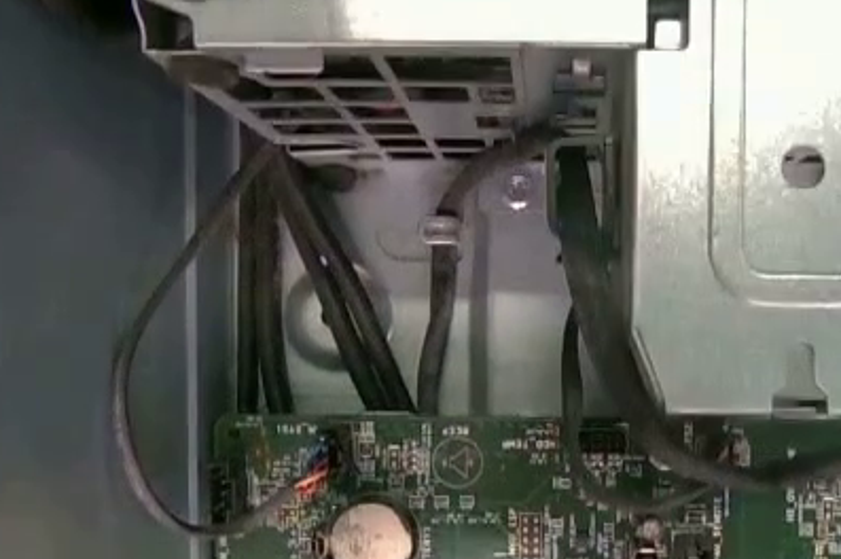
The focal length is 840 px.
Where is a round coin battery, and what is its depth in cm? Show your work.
Location: (371, 536)
Opposite edges: (329, 544), (412, 544)
Apparent size = 412 - 329 = 83 px
Real size ~ 2.0 cm
Distance from the camera = focal length * real size / apparent size = 840 * 2.0 / 83 = 20.2 cm
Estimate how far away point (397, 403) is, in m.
0.22
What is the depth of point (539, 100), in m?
0.15
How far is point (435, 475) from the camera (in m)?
0.21
